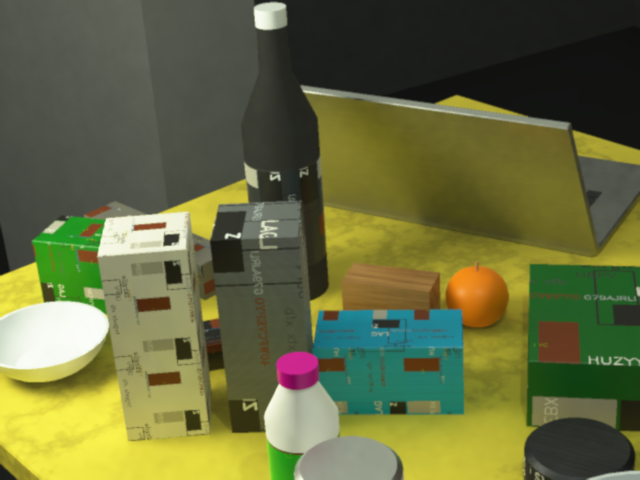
How far does the camera sit from pixel (184, 235), in m? Tell me briefly.
Answer:
Close to 0.97m.
How far away from the viewer does the box @ (156, 325) sit, in m? Tell me briefly.
Answer:
0.98m from the camera.
What's the distance from my viewpoint to the bottle @ (297, 414), in m? Tell me briefly.
Answer:
That's 0.85m.
What's the z-distance of pixel (384, 106) from the camera, in m? Tell me briefly.
Answer:
About 1.20m.
